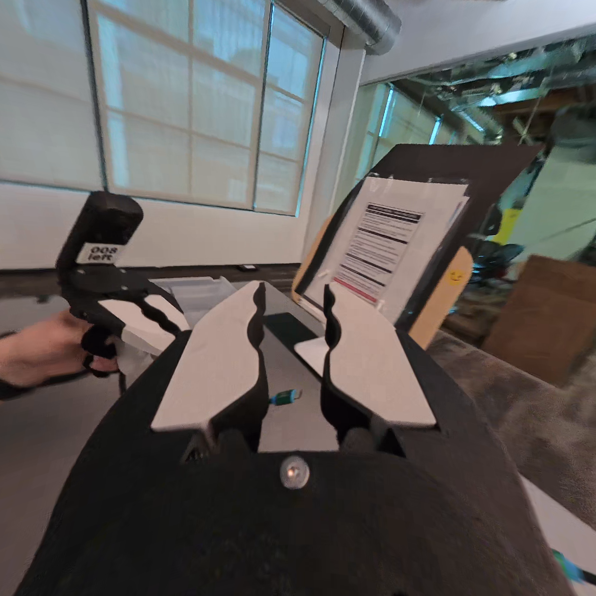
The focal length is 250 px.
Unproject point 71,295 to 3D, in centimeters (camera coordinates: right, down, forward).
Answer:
(-20.0, -0.2, 22.1)

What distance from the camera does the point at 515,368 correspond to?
219.8 cm

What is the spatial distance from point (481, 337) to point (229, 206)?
3126 mm

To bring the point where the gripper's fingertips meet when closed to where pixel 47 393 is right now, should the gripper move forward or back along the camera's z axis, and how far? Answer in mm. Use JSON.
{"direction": "forward", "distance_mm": 265}

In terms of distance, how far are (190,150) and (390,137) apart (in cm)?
329.9

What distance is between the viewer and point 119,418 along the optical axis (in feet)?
0.210

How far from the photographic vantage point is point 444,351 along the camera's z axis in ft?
7.443

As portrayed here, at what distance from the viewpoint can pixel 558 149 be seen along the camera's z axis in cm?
469.4

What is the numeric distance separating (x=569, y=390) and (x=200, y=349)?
3057 millimetres

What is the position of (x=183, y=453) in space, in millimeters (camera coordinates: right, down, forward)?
(-26, 35, 57)

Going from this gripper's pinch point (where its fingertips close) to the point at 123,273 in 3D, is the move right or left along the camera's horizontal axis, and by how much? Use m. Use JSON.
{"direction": "left", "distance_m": 0.197}

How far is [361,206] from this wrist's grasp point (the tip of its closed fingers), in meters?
0.442

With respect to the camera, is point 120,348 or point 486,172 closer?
point 120,348

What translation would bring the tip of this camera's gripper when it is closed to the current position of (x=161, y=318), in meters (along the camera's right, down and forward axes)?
(-0.137, 0.029, 0.109)

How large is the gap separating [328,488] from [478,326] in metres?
3.140

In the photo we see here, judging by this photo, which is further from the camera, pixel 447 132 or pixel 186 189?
pixel 447 132

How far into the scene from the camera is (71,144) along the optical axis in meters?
2.112

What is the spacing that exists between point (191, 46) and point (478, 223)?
126.29 inches

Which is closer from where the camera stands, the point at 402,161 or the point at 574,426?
the point at 402,161

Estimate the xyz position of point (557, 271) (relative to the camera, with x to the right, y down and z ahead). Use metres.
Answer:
(1.997, -0.207, 1.926)

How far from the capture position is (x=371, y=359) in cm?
8.1

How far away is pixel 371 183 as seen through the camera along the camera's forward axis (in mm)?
516

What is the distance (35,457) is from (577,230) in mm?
7314

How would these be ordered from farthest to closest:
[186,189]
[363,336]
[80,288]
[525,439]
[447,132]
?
1. [447,132]
2. [186,189]
3. [525,439]
4. [80,288]
5. [363,336]

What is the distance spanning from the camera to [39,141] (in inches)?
78.84

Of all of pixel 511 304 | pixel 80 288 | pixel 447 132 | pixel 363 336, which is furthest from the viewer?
pixel 447 132

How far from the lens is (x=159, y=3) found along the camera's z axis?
2095mm
